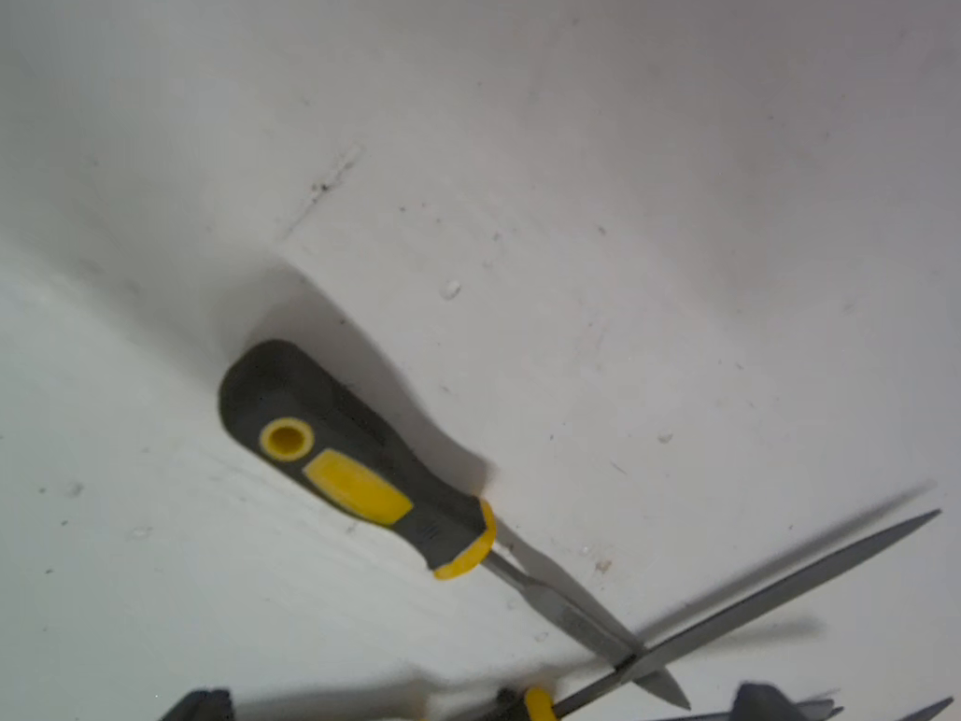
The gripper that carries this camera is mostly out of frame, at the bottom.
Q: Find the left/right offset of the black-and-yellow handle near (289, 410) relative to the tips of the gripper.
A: left 31 mm
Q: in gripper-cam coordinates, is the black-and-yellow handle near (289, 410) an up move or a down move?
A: up
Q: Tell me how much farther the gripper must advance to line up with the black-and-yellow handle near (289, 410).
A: 22 mm
